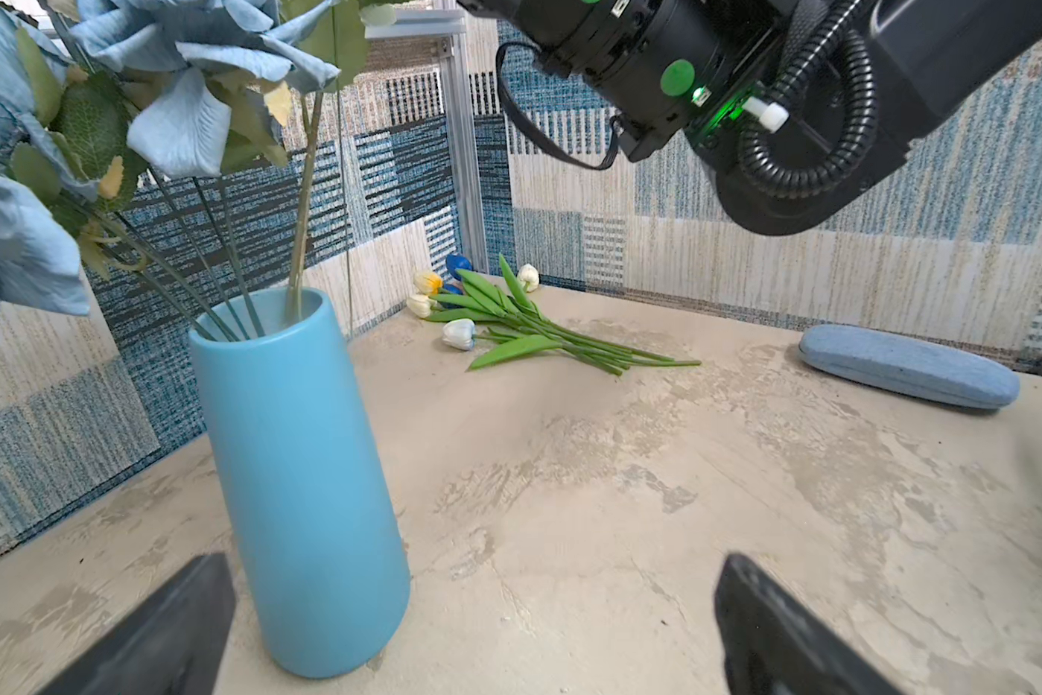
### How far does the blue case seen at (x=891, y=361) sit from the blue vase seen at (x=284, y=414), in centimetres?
53.9 cm.

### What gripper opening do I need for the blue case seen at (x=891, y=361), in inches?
2.1 in.

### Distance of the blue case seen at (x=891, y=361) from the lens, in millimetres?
472 mm.

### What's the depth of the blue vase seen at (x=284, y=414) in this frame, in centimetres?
25.1 cm.

